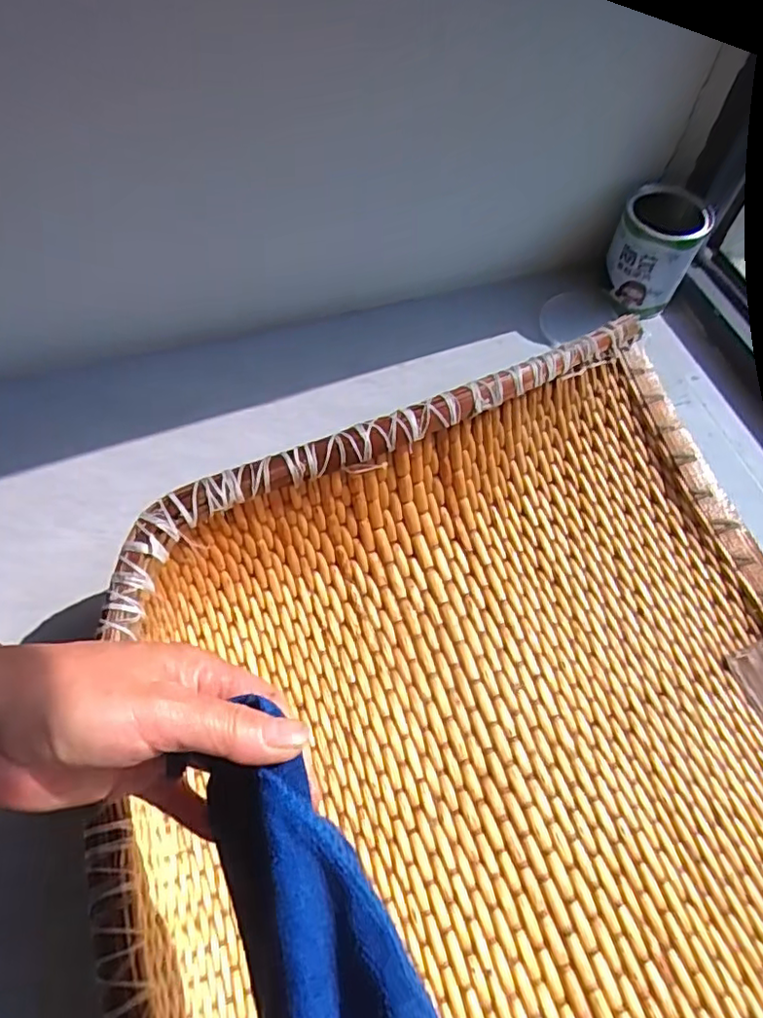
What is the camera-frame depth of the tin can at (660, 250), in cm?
65.6
